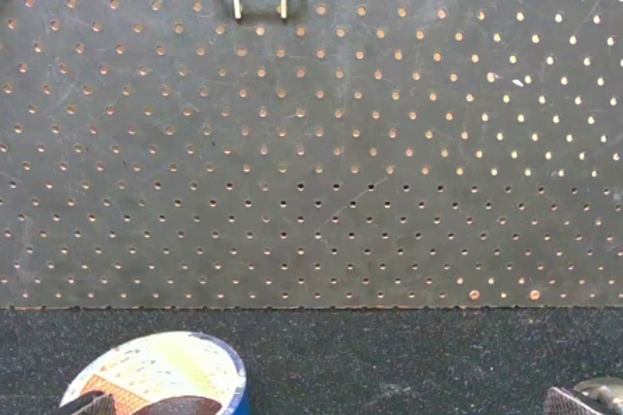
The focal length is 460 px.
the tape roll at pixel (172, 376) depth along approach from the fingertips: 140 mm
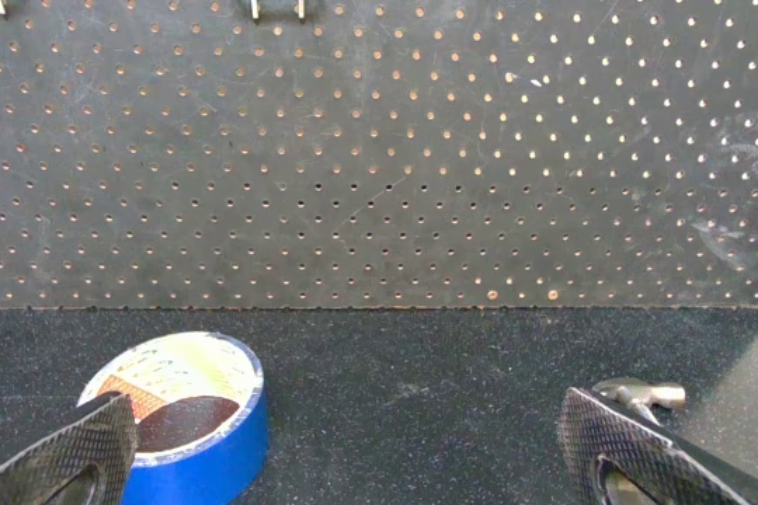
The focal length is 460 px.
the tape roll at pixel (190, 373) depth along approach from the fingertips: 140 mm
